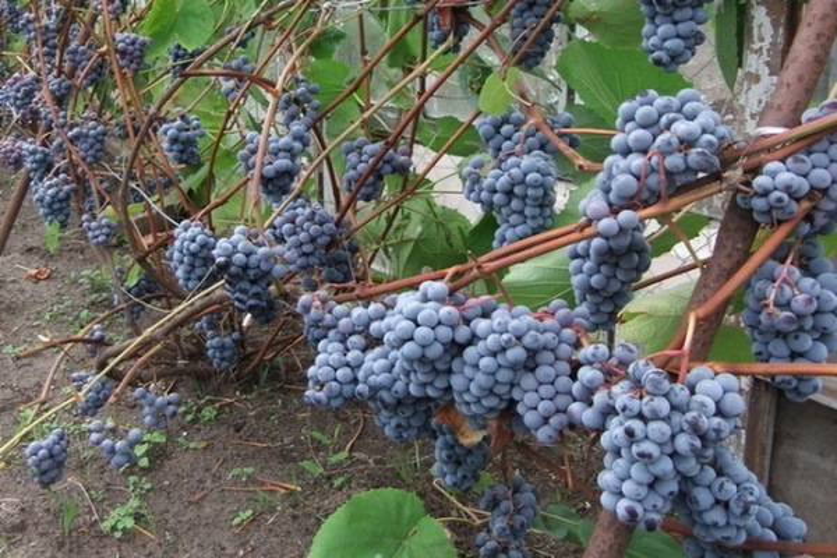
closest to lens, the green leaf seen at 613,76 or the blue grape cluster seen at 661,437 - The blue grape cluster
the blue grape cluster seen at 661,437 span across - 0.3 ft
